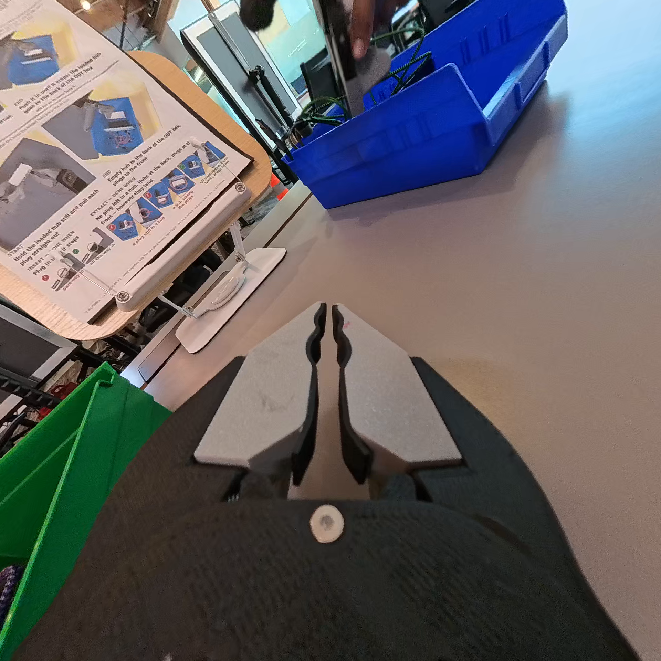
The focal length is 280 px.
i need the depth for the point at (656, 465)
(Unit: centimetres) 10.4 cm
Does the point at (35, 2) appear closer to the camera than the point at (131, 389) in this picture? no
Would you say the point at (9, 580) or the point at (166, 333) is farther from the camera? the point at (166, 333)
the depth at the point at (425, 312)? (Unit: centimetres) 21.4 cm
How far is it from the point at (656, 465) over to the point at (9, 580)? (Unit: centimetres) 27.0 cm
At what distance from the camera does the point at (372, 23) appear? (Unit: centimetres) 30.6 cm
